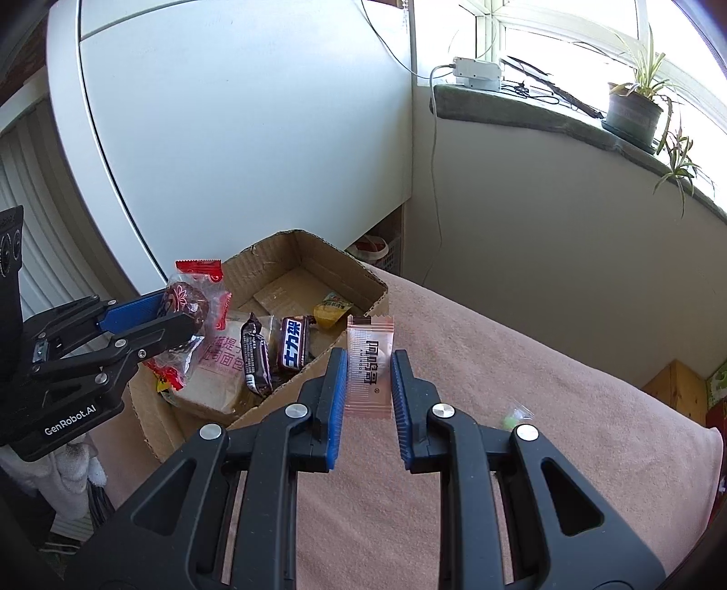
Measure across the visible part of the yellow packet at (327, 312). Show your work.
Actual span ≈ 3.9 cm
Opposite edges: (316, 323), (342, 298)
Apparent span = √((342 − 316)² + (323 − 298)²) = 36 px
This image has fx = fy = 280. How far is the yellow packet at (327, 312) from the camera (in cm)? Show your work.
Distance = focal length × actual span ÷ apparent span = 280 × 3.9 ÷ 36 = 30.3 cm
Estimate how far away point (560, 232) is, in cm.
50.6
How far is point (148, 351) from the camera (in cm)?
11.2
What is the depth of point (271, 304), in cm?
31.6
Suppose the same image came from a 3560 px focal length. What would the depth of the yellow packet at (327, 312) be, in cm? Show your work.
Distance = focal length × actual span ÷ apparent span = 3560 × 3.9 ÷ 36 = 385.7 cm
